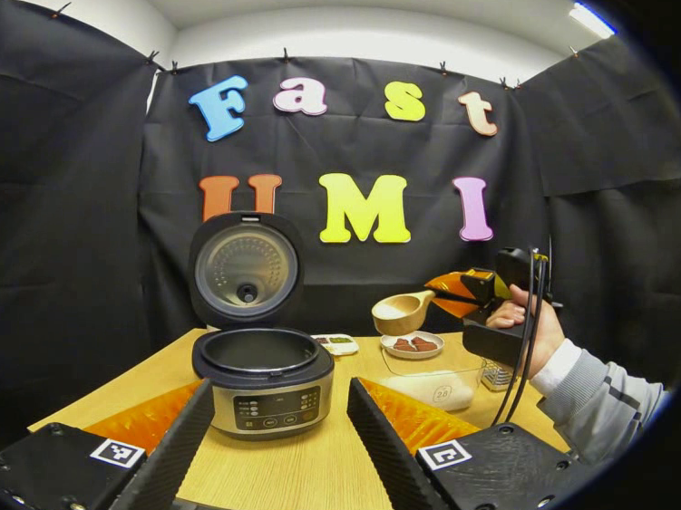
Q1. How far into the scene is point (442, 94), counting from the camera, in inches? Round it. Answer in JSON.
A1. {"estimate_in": 45}

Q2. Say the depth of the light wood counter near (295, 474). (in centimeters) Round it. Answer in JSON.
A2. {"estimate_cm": 28}

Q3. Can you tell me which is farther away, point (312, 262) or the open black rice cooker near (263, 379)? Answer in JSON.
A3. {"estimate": "point (312, 262)"}

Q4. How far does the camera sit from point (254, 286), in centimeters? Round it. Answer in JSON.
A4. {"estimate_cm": 54}

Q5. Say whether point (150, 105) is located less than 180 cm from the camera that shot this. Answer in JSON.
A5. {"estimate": true}

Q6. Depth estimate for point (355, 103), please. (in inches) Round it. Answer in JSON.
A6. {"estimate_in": 43}

